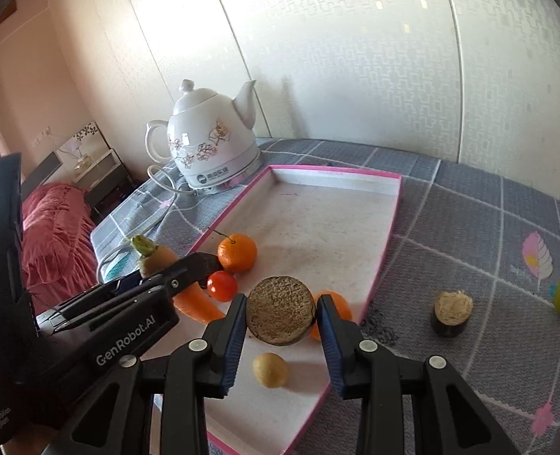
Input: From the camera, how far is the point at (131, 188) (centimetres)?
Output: 202.9cm
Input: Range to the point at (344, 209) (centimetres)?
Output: 26.6cm
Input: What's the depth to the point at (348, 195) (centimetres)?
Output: 28.1cm
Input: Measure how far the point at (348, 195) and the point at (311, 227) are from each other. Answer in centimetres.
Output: 6.6cm
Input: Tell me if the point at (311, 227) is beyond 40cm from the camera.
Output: nope
